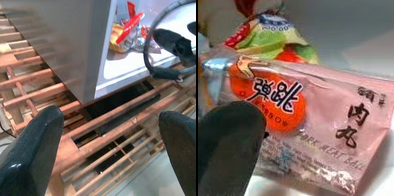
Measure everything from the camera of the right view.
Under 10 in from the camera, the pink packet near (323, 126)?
yes

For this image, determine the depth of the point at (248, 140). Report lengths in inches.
3.7 in

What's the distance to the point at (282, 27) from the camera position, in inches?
6.2 in

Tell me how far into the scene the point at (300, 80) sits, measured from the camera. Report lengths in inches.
5.1 in

